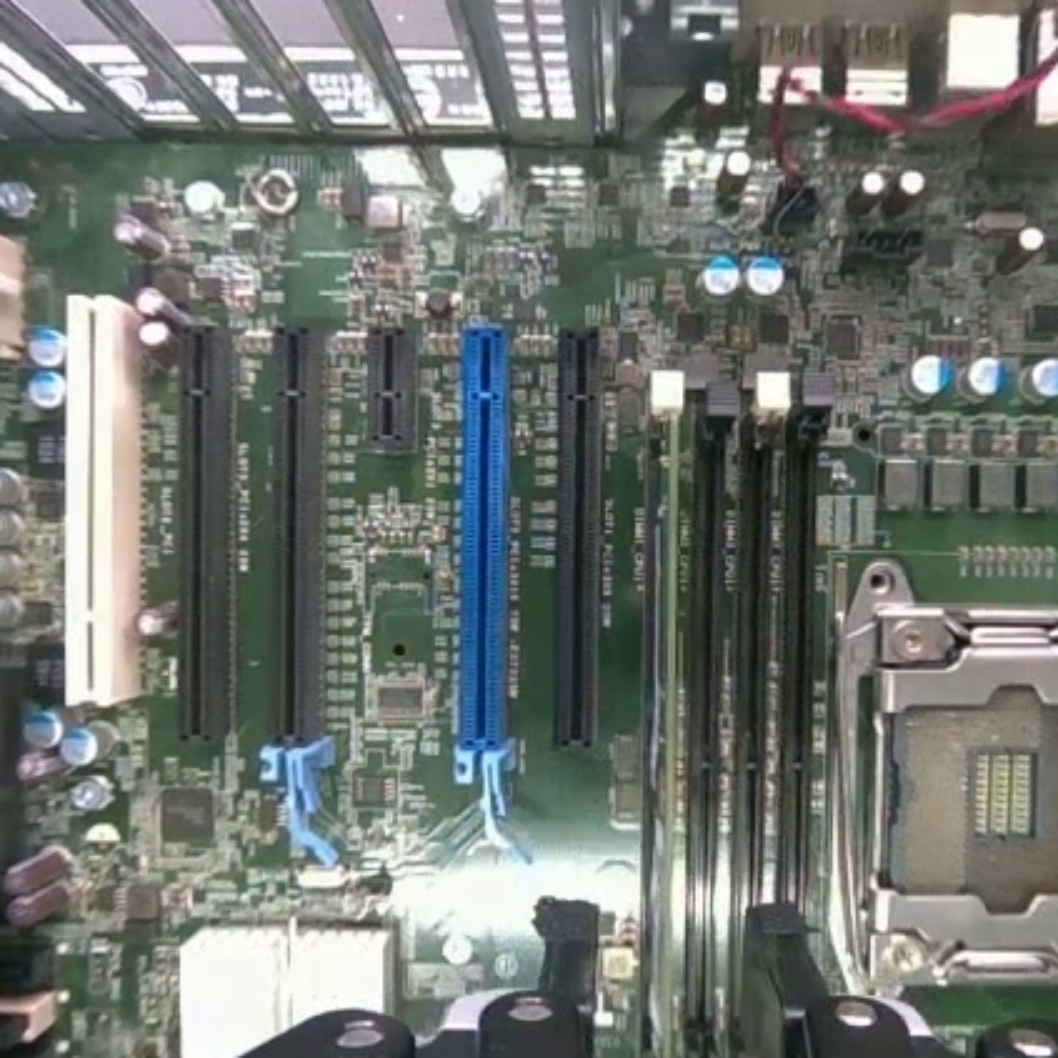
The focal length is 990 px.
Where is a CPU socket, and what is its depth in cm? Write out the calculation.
Location: (1006, 806)
Edge pixels: (1008, 982), (1016, 609)
Size in pixels = sqrt((1016 - 1008)^2 + (982 - 609)^2) = 373 px
Actual size ≈ 8.3 cm
Depth = focal length * actual size / size in pixels = 990 * 8.3 / 373 = 22.0 cm
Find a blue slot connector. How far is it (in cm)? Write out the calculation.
Location: (483, 486)
Edge pixels: (481, 774), (491, 326)
Size in pixels = sqrt((491 - 481)^2 + (774 - 326)^2) = 448 px
Actual size ≈ 9.5 cm
Depth = focal length * actual size / size in pixels = 990 * 9.5 / 448 = 21.0 cm
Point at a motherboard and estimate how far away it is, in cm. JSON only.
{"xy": [671, 531], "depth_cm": 21.6}
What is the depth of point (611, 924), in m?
0.22
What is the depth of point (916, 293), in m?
0.22
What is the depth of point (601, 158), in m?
0.22
